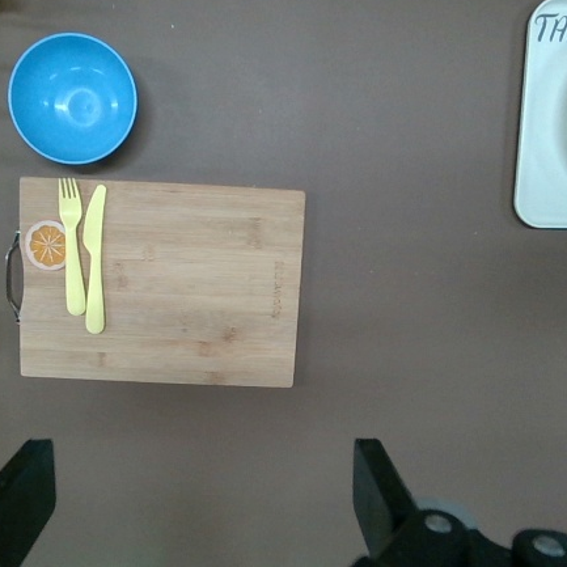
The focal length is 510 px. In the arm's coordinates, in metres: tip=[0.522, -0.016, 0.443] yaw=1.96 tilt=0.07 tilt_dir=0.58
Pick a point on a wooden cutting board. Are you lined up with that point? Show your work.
Wooden cutting board: at (202, 259)
Where the gripper would land: (223, 254)
Error right in the picture ≈ -0.025 m
Error up in the picture ≈ -0.006 m
Picture right, in the arm's axes = (cos(yaw), sin(yaw)) = (cos(1.96), sin(1.96)) = (-0.379, 0.925)
Picture up, in the arm's axes = (-sin(yaw), cos(yaw)) = (-0.925, -0.379)
Move = error right · picture right + error up · picture up = -0.025 · (-0.379, 0.925) + (-0.006) · (-0.925, -0.379) = (0.015, -0.021) m
Goal = tip + move = (0.522, -0.016) + (0.015, -0.021) = (0.537, -0.037) m
Distance to move = √(0.015² + (-0.021)²) = 0.026 m
Lined up (within 0.02 m)? 0.026 ≥ 0.02, so no
